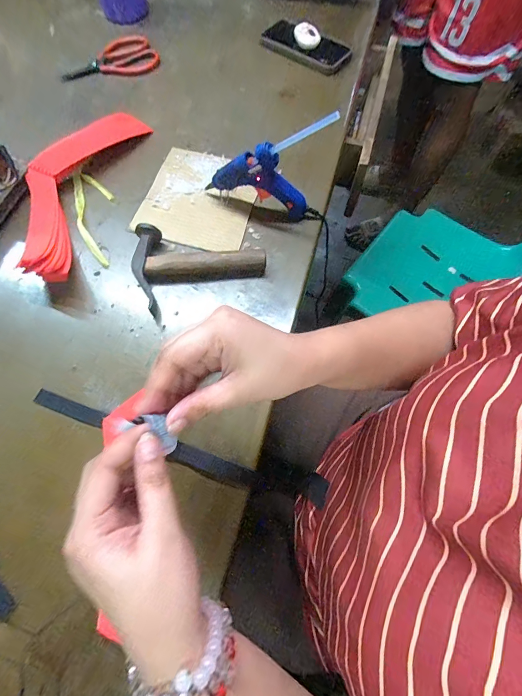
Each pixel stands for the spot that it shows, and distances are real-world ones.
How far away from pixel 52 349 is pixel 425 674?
43.3cm

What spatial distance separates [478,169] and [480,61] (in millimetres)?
952

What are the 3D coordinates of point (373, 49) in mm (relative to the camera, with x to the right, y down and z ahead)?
(225, -594, 662)

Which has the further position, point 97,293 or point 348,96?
point 348,96

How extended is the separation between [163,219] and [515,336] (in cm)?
42.7

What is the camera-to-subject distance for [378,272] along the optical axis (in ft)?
2.56

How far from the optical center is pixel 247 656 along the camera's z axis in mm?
209

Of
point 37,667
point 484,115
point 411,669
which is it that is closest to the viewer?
point 411,669

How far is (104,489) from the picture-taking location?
18.2 centimetres

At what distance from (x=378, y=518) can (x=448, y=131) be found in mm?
1688

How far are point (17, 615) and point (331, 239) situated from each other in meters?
1.31

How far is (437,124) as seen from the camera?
52.42 inches

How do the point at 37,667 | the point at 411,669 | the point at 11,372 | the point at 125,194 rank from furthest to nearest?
the point at 125,194 > the point at 11,372 > the point at 37,667 > the point at 411,669

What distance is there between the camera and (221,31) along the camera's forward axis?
74.4 centimetres

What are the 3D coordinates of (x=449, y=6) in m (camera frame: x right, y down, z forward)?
(0.415, -0.753, 0.734)

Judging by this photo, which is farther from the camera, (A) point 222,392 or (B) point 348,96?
(B) point 348,96

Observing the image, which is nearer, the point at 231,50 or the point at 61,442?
the point at 61,442

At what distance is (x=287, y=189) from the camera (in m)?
0.44

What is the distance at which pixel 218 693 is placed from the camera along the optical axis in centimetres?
17.0

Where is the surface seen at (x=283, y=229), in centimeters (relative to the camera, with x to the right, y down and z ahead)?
(3.2, -16.9, 47.2)

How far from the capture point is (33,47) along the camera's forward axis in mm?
835

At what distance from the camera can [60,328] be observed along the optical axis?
408 mm

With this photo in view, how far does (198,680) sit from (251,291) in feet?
1.18
